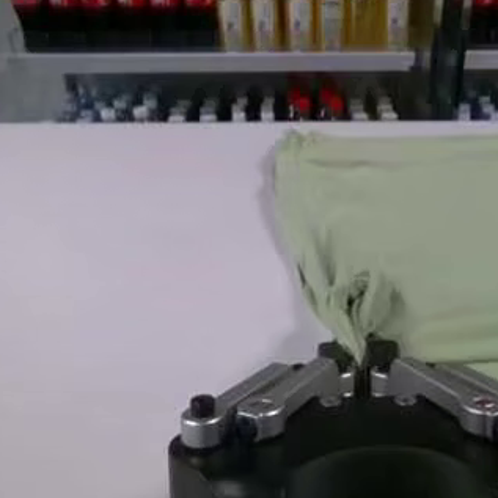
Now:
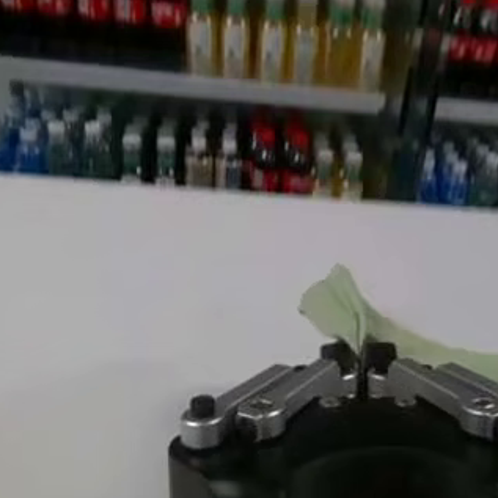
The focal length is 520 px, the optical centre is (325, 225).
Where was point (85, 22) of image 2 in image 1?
[125, 11]
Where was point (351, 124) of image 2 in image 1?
[384, 88]
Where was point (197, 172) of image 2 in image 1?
hidden
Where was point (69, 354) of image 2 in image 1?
[121, 245]
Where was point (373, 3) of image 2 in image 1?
out of view
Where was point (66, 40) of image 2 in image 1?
[110, 31]
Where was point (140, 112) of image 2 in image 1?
[183, 96]
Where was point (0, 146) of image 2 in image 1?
hidden
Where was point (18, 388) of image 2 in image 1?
[81, 268]
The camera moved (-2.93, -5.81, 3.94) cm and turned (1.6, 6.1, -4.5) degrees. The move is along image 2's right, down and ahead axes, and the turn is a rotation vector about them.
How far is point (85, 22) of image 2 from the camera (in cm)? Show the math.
In image 1: (125, 11)
Lens distortion: small
With the camera's turn undone = (125, 11) rotated by (-1.6, -6.1, 4.5) degrees = (79, 1)
Parallax in y = 1 - 22 = -21 px
Pixels from centre = 1 - 225 = -224 px
Depth = (focal length * move down - pixels from centre * move ahead) / parallax = (520 * (-5.81) - (-224) * 3.94) / (-21) = (-3021.2 - (-882.56)) / (-21) = -2138.64 / (-21) = 101.8 cm
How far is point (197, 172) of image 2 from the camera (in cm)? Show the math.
In image 1: hidden, so can't triangulate
Depth by eye ≈ 117.5 cm
